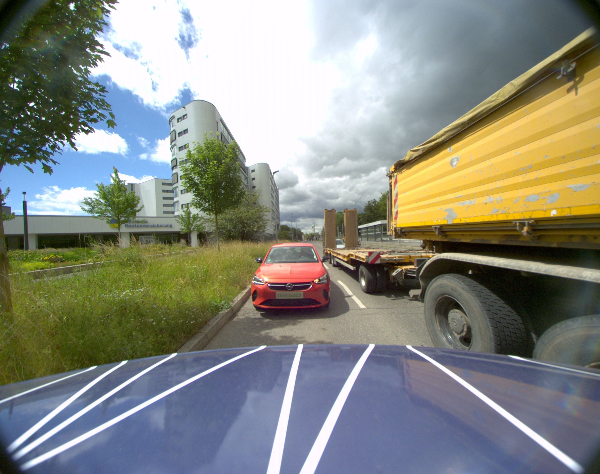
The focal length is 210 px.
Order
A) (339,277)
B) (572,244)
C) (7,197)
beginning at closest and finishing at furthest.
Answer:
(572,244) → (339,277) → (7,197)

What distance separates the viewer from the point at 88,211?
48.2 ft

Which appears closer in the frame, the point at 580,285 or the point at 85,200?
the point at 580,285

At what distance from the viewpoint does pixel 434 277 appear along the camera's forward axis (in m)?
2.74

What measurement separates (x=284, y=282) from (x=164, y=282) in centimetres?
357

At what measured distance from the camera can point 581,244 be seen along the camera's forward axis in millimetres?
1210

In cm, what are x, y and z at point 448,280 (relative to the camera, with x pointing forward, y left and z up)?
(276, -193, -54)

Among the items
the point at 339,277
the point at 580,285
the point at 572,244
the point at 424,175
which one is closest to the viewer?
the point at 572,244

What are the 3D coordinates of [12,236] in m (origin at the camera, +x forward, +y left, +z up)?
(30.77, 42.10, 0.40)

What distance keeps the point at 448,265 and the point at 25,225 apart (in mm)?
45514

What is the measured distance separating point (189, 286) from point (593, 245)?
21.0 ft

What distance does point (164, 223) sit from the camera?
35524mm

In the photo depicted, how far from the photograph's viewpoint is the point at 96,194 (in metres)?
15.4

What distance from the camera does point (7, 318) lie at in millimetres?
3185

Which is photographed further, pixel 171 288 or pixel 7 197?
pixel 7 197

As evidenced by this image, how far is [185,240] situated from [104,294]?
3789 cm

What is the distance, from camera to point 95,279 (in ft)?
19.6

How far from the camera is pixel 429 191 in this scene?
2481 millimetres

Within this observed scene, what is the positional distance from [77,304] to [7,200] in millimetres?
16937

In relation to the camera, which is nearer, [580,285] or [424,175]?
[580,285]

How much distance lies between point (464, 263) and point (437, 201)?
1128 mm

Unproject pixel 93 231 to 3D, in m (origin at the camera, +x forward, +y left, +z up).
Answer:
(30.95, 30.46, 1.16)

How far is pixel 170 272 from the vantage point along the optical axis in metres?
6.09
